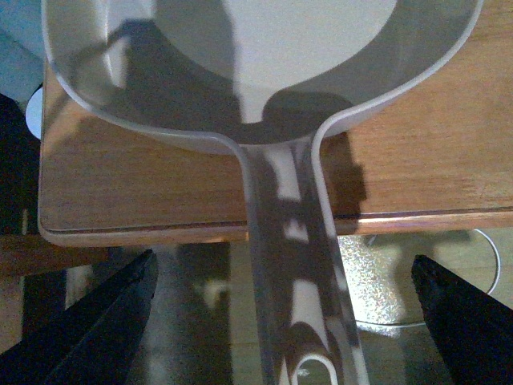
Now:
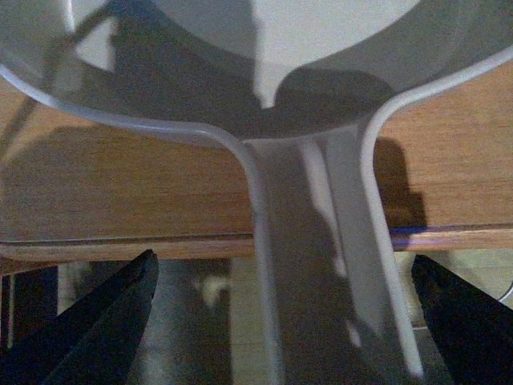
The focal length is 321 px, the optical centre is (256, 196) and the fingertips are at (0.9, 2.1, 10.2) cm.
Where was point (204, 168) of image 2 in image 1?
[210, 169]
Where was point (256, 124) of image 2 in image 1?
[250, 133]
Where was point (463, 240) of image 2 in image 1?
[408, 224]
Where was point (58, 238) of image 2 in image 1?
[96, 226]
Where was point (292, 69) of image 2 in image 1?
[275, 91]
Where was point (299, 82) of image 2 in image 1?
[280, 101]
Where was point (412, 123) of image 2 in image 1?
[368, 135]
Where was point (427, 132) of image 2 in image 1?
[379, 142]
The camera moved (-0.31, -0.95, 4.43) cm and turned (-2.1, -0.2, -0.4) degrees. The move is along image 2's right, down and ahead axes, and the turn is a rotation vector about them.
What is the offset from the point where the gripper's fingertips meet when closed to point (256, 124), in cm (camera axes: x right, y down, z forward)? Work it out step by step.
Same point in image 1: (250, 133)
Lens distortion: small
Corrected for the turn = (250, 133) rotated by (2.1, 0.2, 0.4) degrees = (252, 121)
Disparity in x = 252 − 256 = -4 px, too small to triangulate
Depth ≈ 14.4 cm
Right of the camera = (x − centre x) × depth ÷ focal length = (256 − 256) × 14.4 ÷ 321 = 0.0 cm
Down from the camera = (y − centre y) × depth ÷ focal length = (124 − 196) × 14.4 ÷ 321 = -3.2 cm
Offset = (right, down, depth) − fingertips = (0.0, -3.2, 14.4) − (0.9, 2.1, 10.2) = (-0.9, -5.3, 4.2) cm
If I closed now, would that point be between the fingertips? no
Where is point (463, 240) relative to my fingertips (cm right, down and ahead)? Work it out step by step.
Same point in image 1: (408, 224)
Lens distortion: small
Corrected for the turn = (408, 224) rotated by (2.1, 0.2, 0.4) degrees = (409, 213)
Disparity in x = 409 − 463 = -54 px
Pixels from centre = 409 − 256 = 153 px
Depth = (focal length × move right − pixels from centre × move ahead) ÷ disparity = (321 × (-0.31) − 153 × 4.43) ÷ (-54) = (-99.51 − 677.79) ÷ (-54) = -777.3 ÷ (-54) = 14.4 cm
Right of the camera = (x − centre x) × depth ÷ focal length = (463 − 256) × 14.4 ÷ 321 = 9.3 cm
Down from the camera = (y − centre y) × depth ÷ focal length = (240 − 196) × 14.4 ÷ 321 = 2.0 cm
Offset = (right, down, depth) − fingertips = (9.3, 2.0, 14.4) − (0.9, 2.1, 10.2) = (8.4, -0.1, 4.2) cm
If I closed now, would that point be between the fingertips? no
